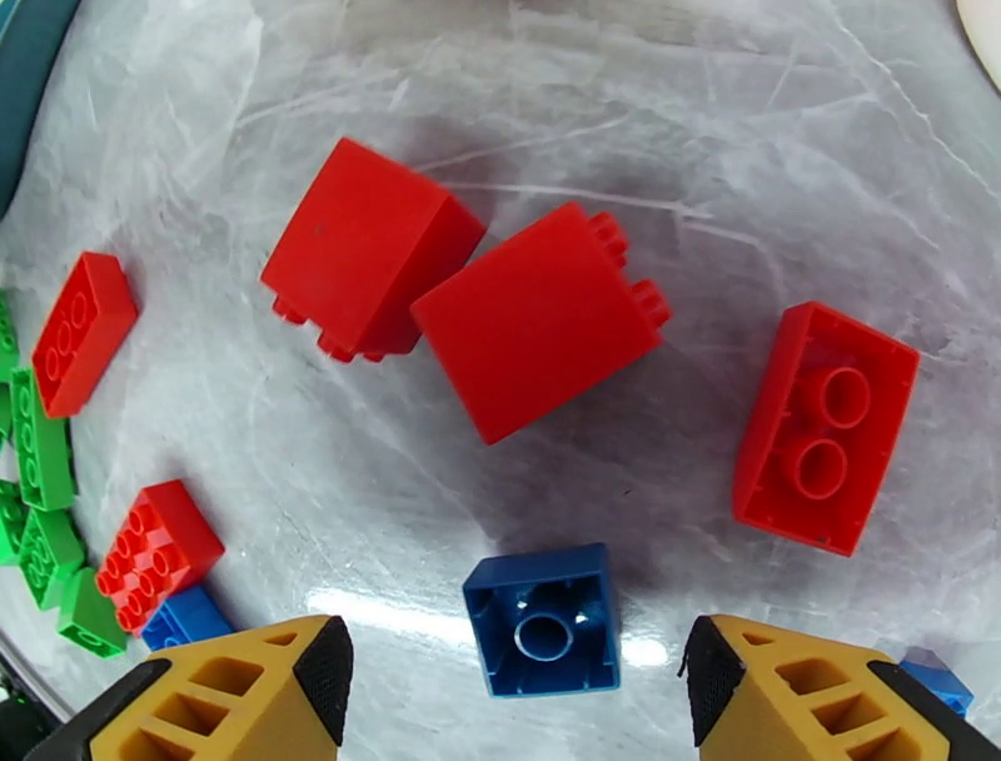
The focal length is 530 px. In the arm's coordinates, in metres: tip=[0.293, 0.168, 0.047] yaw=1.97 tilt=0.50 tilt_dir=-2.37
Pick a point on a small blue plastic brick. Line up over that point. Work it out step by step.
Small blue plastic brick: at (542, 622)
Going straight down, the gripper lands at: (541, 604)
Gap right in the image ≈ -0.001 m
Gap up in the image ≈ -0.007 m
Image right, in the arm's axes = (cos(yaw), sin(yaw)) = (cos(1.97), sin(1.97)) = (-0.389, 0.921)
Image up, in the arm's axes = (-sin(yaw), cos(yaw)) = (-0.921, -0.389)
Move = gap right · image right + gap up · image up = -0.001 · (-0.389, 0.921) + (-0.007) · (-0.921, -0.389) = (0.007, 0.002) m
Target = tip + move = (0.293, 0.168) + (0.007, 0.002) = (0.300, 0.170) m
Length of the move = √(0.007² + 0.002²) = 0.007 m
Lined up already (within 0.02 m)? 0.007 < 0.02, so yes
